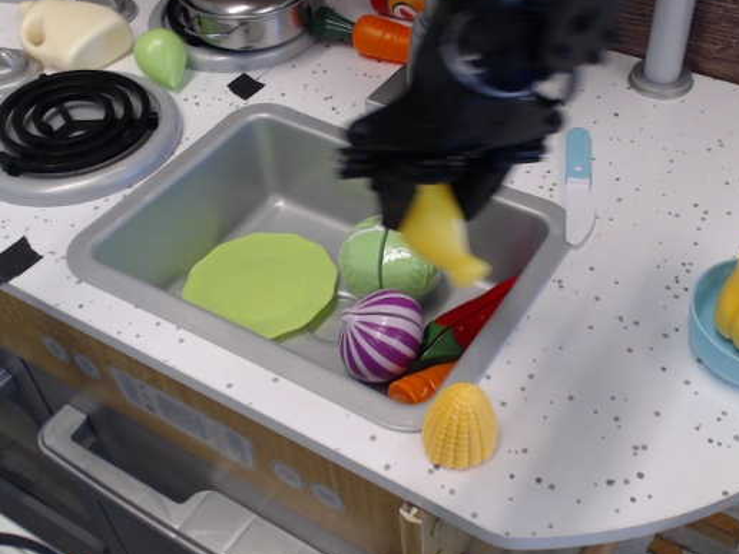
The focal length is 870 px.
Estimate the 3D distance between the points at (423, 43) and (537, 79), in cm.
5.8
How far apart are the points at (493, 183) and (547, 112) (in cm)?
4.1
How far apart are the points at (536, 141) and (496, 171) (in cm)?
2.8
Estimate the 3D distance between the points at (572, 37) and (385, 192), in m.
0.114
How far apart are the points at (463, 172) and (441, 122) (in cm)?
6.7
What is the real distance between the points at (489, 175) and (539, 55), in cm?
9.5
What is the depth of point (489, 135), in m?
0.368
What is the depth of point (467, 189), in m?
0.421
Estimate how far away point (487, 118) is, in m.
0.355
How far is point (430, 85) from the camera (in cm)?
36.4
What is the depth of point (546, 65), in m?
0.316
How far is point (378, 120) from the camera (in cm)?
36.2
